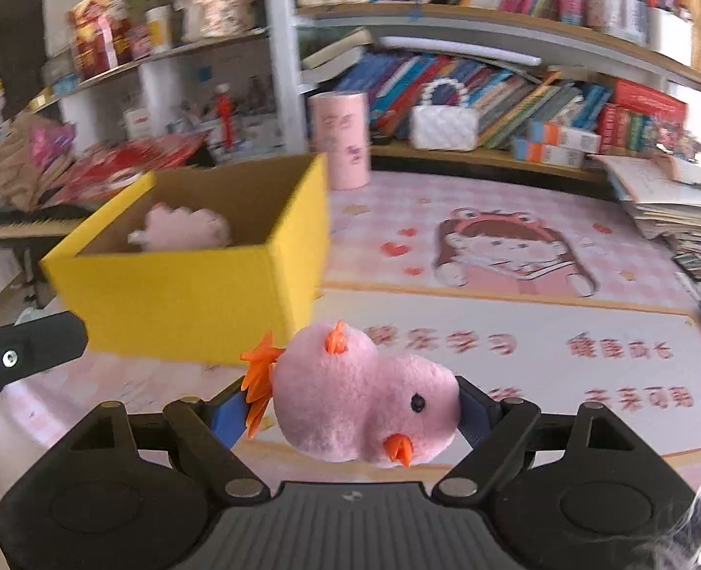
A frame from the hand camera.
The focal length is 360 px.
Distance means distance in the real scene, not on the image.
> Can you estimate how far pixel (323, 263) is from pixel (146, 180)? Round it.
~0.26 m
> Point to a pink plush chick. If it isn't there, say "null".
(364, 401)
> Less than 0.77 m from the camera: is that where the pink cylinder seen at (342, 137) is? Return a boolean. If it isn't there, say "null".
true
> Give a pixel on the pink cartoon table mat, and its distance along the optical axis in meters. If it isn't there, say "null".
(510, 284), 0.38 m
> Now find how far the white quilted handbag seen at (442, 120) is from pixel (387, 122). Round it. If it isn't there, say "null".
~0.12 m
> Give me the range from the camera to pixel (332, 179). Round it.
~0.59 m
